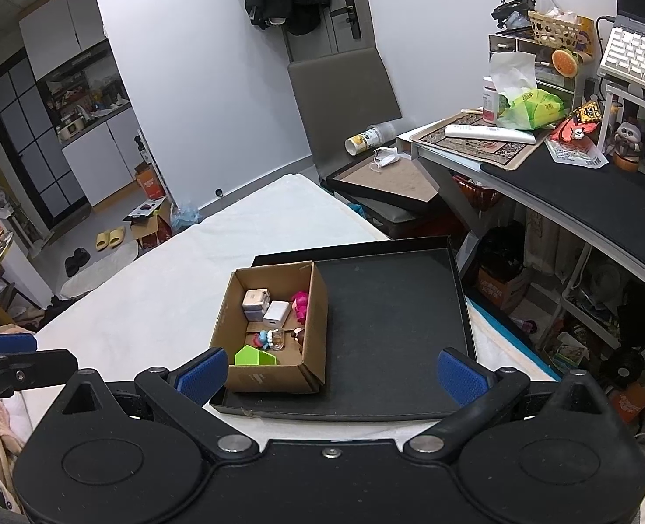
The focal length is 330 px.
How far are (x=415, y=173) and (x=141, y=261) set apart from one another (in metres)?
0.83

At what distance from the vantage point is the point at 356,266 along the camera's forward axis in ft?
2.09

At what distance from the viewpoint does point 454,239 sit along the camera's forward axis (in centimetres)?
98.0

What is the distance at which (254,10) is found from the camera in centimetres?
114.3

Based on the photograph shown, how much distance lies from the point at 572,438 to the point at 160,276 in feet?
2.84

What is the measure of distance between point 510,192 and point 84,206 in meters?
3.50

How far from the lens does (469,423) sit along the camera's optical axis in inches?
2.37

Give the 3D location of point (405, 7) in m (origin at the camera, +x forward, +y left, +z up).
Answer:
(0.798, -0.260, 0.831)

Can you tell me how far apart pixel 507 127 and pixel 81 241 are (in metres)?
2.76

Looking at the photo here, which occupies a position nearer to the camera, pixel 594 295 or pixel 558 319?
pixel 594 295

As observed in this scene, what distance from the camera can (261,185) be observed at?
1.89 meters

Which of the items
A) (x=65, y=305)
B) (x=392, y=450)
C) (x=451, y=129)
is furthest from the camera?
(x=65, y=305)

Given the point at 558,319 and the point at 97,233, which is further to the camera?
the point at 97,233

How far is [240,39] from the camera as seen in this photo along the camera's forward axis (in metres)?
1.40

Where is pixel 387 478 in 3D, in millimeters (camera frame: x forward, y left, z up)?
(46, -11, -37)

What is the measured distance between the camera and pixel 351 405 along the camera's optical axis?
0.44 metres

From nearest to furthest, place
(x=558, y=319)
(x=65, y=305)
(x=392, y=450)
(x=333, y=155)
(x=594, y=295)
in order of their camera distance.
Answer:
(x=392, y=450)
(x=594, y=295)
(x=558, y=319)
(x=333, y=155)
(x=65, y=305)

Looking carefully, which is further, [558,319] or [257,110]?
[257,110]

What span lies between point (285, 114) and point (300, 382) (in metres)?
1.69

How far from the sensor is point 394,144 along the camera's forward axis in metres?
1.08

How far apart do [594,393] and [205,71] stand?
1832mm

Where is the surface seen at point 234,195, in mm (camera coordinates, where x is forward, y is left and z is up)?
(1835, 514, 387)

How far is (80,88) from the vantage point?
2.07 meters
